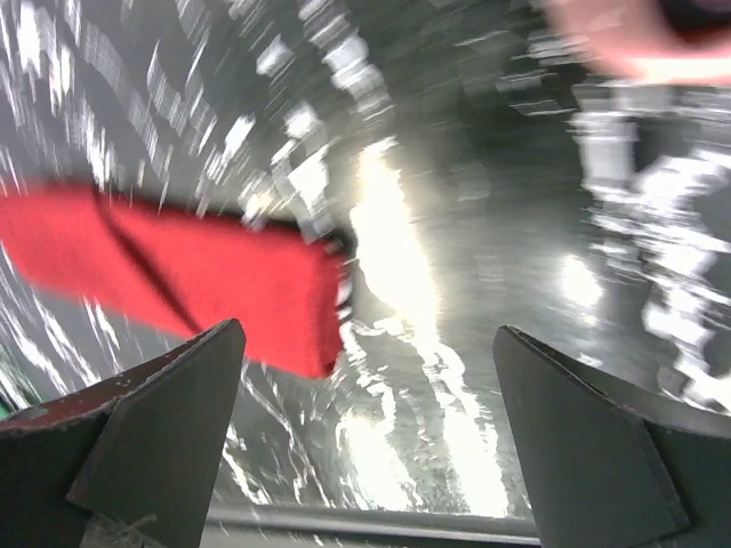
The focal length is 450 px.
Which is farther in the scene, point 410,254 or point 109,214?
point 109,214

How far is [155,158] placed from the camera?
0.918ft

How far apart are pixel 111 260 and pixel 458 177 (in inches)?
9.10

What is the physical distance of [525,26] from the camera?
0.607 ft

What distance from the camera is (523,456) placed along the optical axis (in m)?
0.123

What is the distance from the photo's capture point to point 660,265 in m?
0.205

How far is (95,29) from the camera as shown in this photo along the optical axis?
25.7 centimetres

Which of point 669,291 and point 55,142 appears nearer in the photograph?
point 669,291

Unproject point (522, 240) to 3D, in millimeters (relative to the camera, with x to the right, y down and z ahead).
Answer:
(76, -19, 222)

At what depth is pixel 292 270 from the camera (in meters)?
0.246

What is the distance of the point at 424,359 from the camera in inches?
10.73

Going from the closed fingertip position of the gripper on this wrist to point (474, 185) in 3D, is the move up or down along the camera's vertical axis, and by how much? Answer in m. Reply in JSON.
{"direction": "up", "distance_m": 0.065}

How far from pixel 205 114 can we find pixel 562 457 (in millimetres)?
248

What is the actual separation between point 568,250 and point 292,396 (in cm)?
21.4

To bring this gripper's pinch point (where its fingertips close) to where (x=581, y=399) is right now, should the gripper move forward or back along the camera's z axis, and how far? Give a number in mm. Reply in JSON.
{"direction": "back", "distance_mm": 61}

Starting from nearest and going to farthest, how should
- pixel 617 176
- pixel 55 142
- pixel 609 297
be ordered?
pixel 617 176, pixel 609 297, pixel 55 142

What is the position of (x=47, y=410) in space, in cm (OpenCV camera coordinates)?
(-5.8, 2.4, 8.0)

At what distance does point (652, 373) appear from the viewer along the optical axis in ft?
0.746

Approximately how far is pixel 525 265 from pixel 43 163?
0.334m

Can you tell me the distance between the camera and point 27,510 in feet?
0.197

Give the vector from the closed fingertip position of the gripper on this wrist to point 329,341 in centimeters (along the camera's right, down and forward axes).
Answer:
(-2.2, 1.8, 11.6)

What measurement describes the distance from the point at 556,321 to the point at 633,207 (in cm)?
6.8

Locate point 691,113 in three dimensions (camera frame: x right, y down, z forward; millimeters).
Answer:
(129, -66, 178)

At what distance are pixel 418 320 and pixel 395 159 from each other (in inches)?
3.67

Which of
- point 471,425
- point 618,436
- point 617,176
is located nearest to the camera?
point 618,436

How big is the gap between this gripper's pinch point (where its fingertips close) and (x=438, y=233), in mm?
104

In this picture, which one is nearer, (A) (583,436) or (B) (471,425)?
(A) (583,436)
